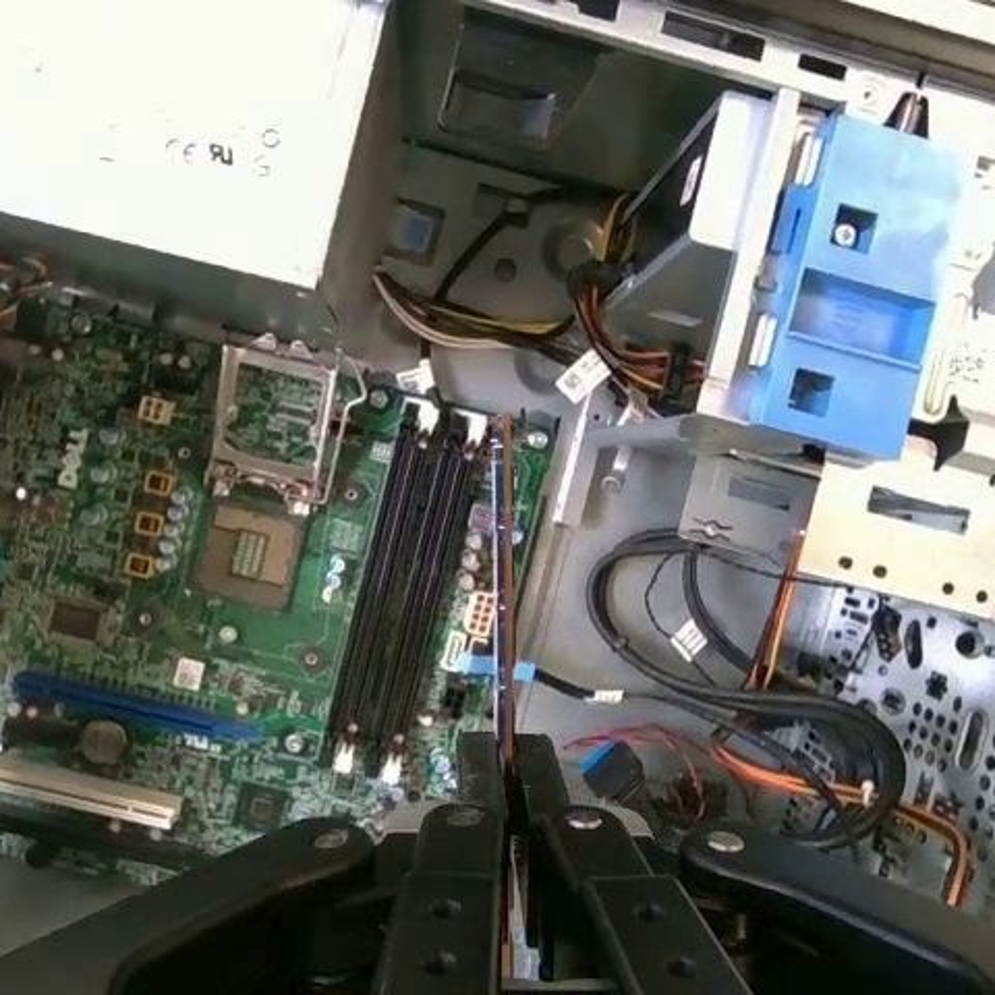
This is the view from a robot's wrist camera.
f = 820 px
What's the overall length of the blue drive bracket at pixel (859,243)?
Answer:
~8.0 cm
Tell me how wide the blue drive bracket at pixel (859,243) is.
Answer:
~4.4 cm
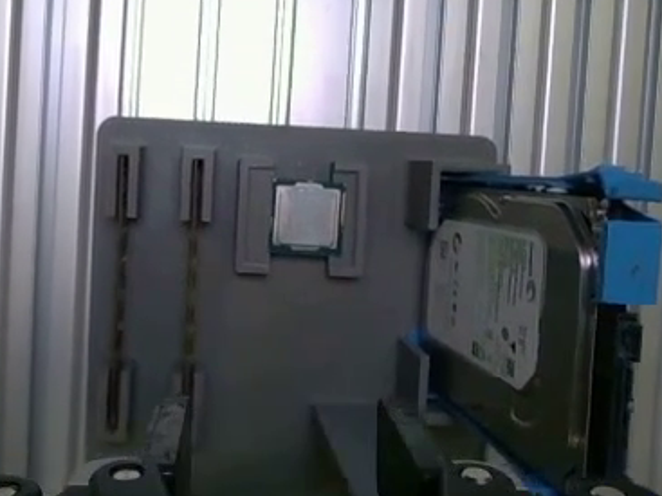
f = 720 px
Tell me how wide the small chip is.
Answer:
~3.3 cm
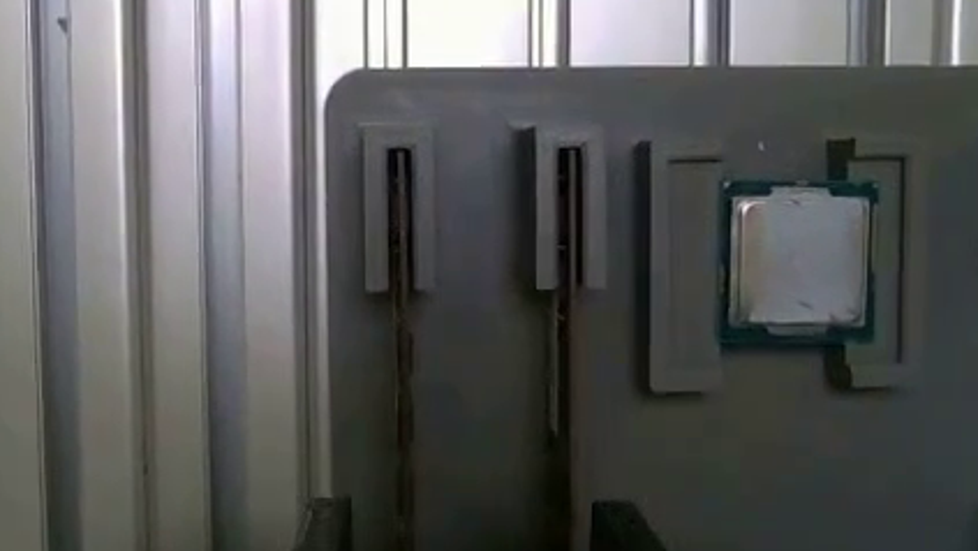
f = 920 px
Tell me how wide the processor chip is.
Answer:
~3.4 cm
